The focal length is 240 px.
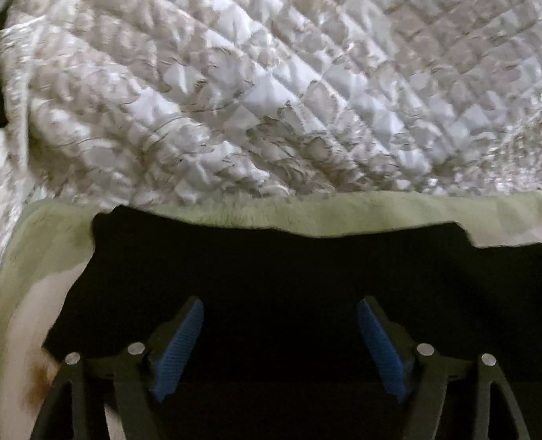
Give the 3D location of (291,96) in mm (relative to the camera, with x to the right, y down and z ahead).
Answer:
(16, -102, 183)

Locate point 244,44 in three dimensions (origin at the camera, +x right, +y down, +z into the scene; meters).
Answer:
(-0.022, -0.140, 0.156)

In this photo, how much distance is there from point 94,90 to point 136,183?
0.102 metres

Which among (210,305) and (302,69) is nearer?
(210,305)

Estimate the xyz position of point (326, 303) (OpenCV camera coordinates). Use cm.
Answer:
(3.0, 4.6, 12.5)

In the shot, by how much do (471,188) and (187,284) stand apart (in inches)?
13.67

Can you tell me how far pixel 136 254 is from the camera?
15.0 cm

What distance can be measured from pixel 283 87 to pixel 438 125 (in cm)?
17.1

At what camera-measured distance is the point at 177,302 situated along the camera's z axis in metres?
0.125

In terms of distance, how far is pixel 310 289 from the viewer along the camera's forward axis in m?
0.133

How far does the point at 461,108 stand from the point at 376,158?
0.423 feet

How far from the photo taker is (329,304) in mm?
125

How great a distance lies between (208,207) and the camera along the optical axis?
0.208 m

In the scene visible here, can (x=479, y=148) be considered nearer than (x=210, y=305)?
No

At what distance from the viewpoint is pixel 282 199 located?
0.212m

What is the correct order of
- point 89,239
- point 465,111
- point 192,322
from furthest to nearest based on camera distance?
point 465,111 → point 89,239 → point 192,322

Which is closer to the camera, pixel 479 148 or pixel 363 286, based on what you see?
pixel 363 286

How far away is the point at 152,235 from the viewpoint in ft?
0.541

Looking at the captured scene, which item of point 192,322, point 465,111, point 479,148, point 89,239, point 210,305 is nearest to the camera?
point 192,322

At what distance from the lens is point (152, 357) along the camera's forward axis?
2.63 inches

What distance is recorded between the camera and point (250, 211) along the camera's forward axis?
20.3 centimetres

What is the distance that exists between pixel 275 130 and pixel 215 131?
0.050 meters

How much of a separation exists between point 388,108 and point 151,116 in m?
0.212
